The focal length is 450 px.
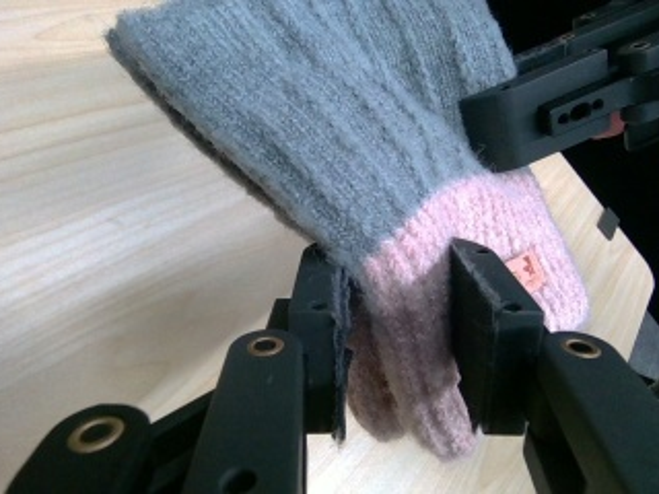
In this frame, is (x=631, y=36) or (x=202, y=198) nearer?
(x=631, y=36)

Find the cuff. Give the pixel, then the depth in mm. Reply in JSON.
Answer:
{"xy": [404, 340], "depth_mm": 87}

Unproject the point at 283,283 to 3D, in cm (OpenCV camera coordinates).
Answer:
(-2.6, 2.0, 25.5)

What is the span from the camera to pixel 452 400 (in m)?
0.091

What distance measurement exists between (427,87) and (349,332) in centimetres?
7.3

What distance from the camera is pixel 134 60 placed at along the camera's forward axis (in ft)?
0.324

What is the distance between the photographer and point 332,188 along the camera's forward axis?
0.281ft

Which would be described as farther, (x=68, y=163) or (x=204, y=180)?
(x=204, y=180)

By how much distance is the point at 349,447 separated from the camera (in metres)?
0.232

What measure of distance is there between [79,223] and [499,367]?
209 millimetres

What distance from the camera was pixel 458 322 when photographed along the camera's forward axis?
8.8 cm

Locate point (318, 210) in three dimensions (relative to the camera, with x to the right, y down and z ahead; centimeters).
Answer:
(-0.2, -0.7, 8.6)

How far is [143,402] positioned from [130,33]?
157 mm

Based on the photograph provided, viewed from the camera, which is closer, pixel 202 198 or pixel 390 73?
pixel 390 73

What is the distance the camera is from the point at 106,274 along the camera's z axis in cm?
21.4

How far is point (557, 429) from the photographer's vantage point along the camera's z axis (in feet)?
0.211

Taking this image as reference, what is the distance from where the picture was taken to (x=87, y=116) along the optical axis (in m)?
0.243

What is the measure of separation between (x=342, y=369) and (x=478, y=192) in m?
0.059
